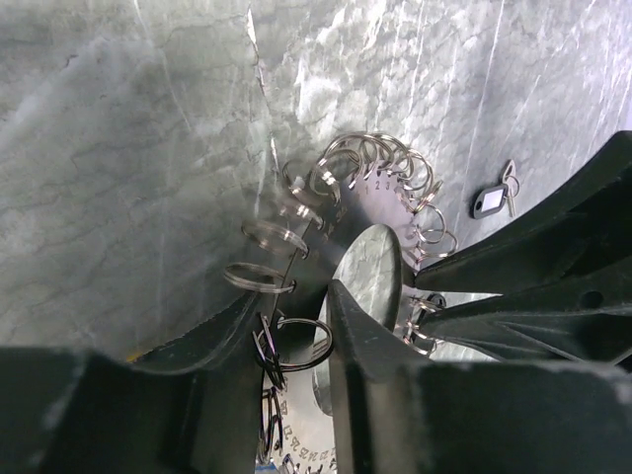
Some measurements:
i need the depth for pixel column 132, row 162
a: 25.1 cm
b: 38.0 cm
c: 16.6 cm
d: 11.0 cm
d
Along the viewing direction, how far away is pixel column 30, row 27?
a: 57.2 cm
b: 8.8 cm
c: 30.6 cm
d: 16.4 cm
b
How much farther into the scene does pixel column 309, row 240 lie than pixel column 67, row 92?
a: 6.1 cm
b: 39.4 cm
c: 21.1 cm
d: 11.3 cm
a
Tell me how far into the scene pixel column 206, row 327 sits, measured from the camera.
a: 9.5 cm
b: 14.8 cm
c: 6.0 cm
d: 3.8 cm
a
Which would the camera see as farther away: pixel column 548, row 42 or pixel column 36, row 230?
a: pixel column 548, row 42
b: pixel column 36, row 230
a
